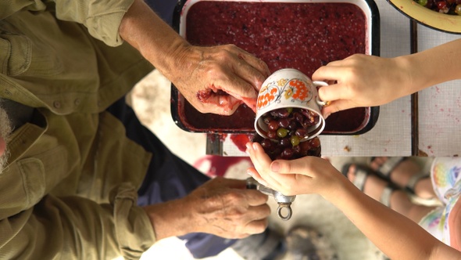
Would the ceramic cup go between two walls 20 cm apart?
Yes
